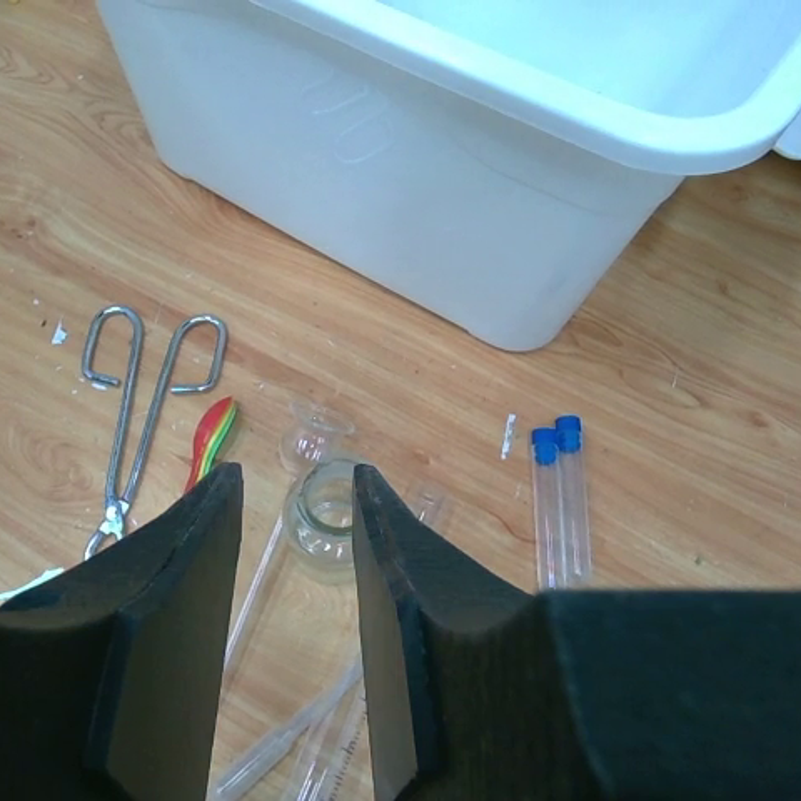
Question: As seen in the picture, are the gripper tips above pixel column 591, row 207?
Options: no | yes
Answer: no

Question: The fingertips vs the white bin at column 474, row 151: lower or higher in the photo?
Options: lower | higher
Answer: lower

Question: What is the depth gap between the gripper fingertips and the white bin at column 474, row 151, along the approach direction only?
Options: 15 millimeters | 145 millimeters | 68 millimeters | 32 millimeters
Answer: 145 millimeters

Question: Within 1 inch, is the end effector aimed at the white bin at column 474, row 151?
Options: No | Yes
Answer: No

